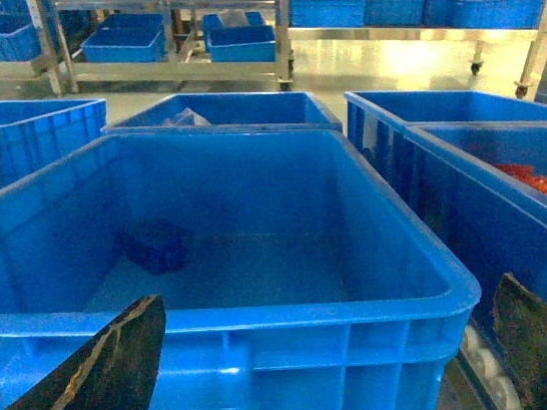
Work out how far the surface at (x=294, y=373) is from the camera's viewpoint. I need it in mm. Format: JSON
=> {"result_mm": 183}
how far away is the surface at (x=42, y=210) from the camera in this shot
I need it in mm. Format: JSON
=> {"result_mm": 377}
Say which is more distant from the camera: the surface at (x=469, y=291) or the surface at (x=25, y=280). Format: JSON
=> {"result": "surface at (x=25, y=280)"}
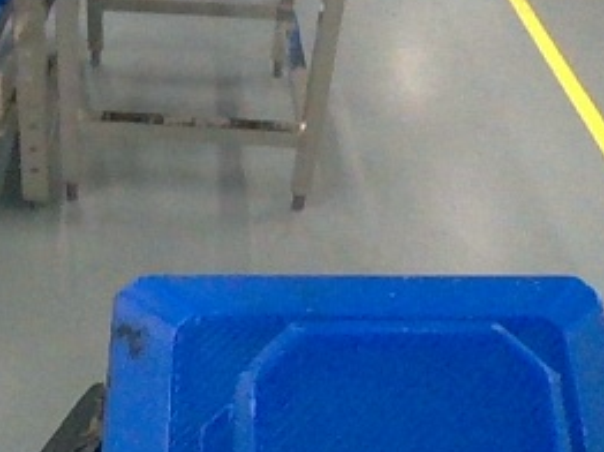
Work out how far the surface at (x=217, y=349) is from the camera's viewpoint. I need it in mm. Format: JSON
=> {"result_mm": 77}
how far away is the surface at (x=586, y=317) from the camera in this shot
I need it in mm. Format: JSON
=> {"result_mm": 84}
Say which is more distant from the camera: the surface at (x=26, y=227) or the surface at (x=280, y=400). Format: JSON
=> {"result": "surface at (x=26, y=227)"}
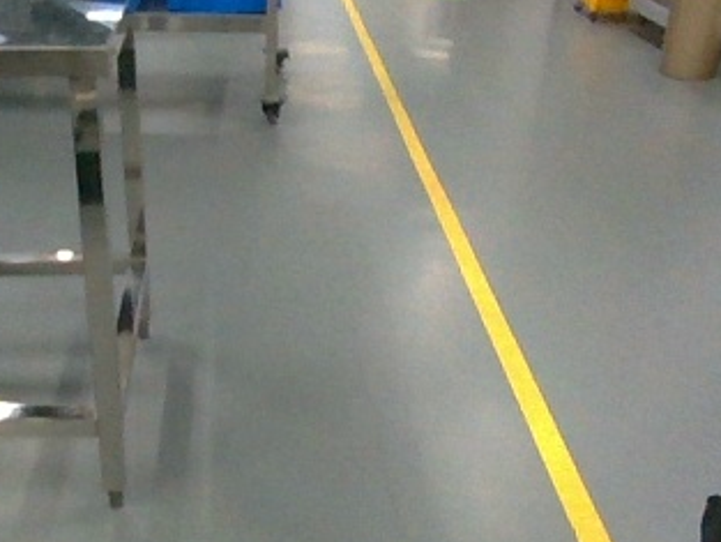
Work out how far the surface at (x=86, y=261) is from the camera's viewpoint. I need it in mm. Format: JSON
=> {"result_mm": 1312}
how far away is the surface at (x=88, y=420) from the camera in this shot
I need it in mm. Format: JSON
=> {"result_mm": 1440}
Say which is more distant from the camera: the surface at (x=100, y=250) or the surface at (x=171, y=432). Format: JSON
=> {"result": "surface at (x=171, y=432)"}
